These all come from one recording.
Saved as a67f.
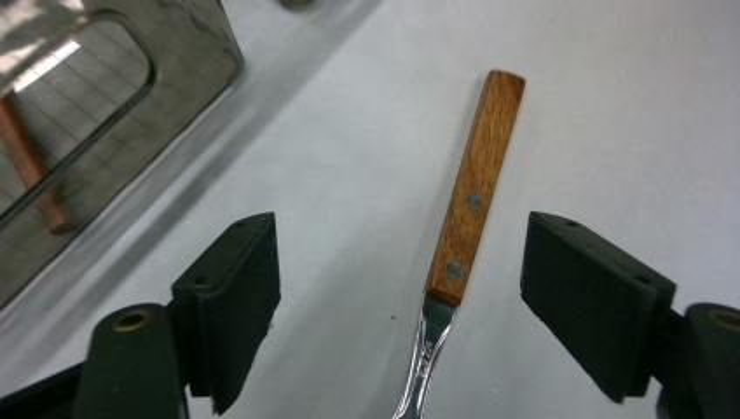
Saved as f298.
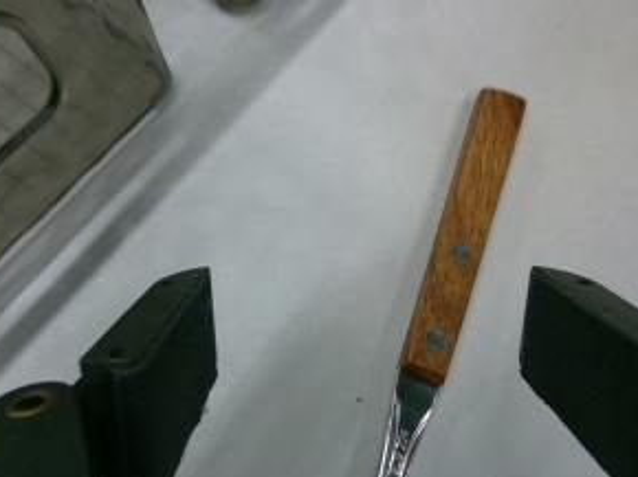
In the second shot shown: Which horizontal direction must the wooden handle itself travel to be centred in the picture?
Left
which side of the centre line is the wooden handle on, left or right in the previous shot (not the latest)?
Right
